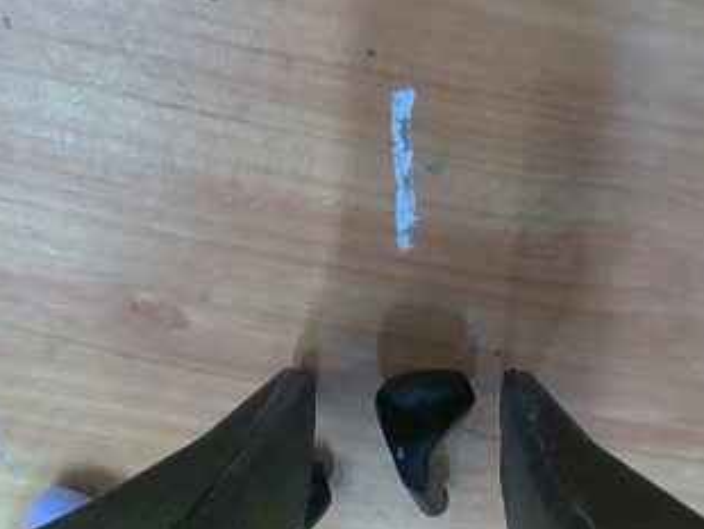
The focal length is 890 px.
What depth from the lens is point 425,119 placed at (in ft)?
0.425

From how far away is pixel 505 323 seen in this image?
5.72 inches

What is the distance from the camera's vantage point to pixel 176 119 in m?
0.133

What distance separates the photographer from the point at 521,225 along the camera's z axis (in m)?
0.136

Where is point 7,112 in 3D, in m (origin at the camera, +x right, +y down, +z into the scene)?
(-0.050, -0.022, 0.134)

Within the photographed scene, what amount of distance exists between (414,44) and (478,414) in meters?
0.066

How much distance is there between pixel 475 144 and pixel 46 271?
72 mm

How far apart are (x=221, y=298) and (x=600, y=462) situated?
71 millimetres

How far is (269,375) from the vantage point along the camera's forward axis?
6.05 inches

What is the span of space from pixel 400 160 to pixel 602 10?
0.036 metres

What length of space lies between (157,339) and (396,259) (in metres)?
0.043

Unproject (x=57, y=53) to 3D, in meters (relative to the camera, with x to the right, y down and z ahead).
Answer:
(-0.041, -0.030, 0.129)

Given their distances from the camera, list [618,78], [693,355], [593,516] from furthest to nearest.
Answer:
[693,355] → [618,78] → [593,516]

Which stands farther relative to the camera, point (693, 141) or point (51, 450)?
point (51, 450)

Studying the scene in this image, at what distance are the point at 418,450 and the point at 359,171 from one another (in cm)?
5.0

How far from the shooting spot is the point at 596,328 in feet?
0.473

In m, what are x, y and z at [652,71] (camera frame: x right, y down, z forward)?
(0.043, -0.028, 0.123)

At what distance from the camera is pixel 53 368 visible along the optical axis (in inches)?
6.15

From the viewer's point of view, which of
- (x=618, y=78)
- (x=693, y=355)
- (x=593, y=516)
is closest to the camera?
(x=593, y=516)

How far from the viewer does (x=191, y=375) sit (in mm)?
155

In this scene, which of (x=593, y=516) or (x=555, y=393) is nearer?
(x=593, y=516)

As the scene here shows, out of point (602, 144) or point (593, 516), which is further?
point (602, 144)

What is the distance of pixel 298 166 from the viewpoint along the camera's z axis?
0.441 ft
